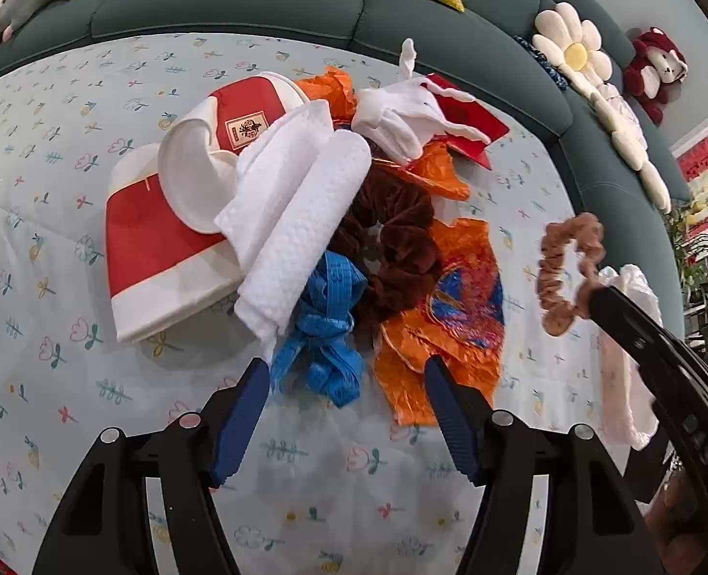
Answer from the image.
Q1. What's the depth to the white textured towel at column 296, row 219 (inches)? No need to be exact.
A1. Approx. 4 in

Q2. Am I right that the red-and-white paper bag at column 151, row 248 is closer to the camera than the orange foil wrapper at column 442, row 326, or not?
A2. Yes

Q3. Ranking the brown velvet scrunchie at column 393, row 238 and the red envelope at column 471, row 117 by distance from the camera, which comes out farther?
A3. The red envelope

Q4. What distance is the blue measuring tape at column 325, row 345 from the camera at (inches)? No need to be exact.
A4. Approx. 6 in

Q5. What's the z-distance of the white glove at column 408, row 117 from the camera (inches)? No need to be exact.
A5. Approx. 7 in

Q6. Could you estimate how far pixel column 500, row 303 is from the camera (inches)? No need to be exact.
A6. Approx. 7 in

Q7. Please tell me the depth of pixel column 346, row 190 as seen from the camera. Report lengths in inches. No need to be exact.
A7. Approx. 5 in

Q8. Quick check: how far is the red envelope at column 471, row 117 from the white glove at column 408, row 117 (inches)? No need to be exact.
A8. Approx. 3 in

